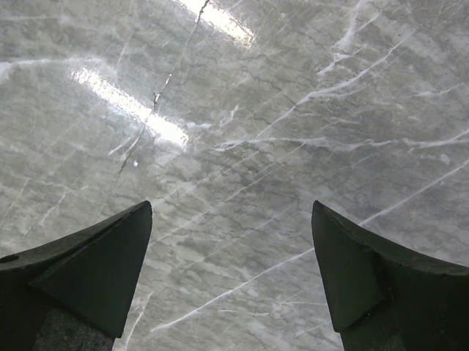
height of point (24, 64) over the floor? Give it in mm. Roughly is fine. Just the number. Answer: 0
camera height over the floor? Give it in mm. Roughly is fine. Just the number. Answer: 211
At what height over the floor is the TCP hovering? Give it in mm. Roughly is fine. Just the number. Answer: 76
